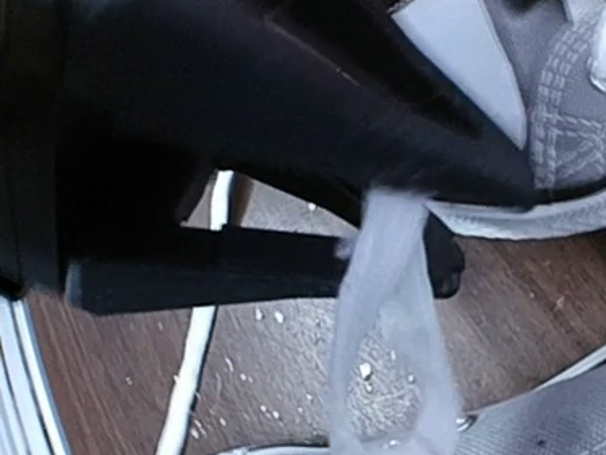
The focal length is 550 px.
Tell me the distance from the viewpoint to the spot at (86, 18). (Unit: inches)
2.5
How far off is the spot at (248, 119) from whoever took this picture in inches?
2.9
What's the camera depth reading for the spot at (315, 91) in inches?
2.9
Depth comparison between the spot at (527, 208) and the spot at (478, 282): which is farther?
spot at (478, 282)
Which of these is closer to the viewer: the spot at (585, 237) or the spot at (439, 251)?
spot at (439, 251)
